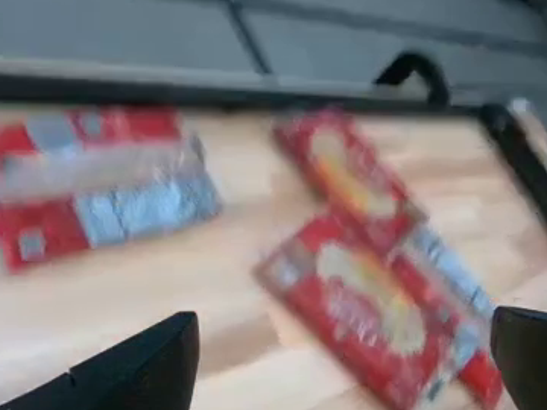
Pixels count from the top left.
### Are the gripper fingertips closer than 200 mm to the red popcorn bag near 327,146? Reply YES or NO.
NO

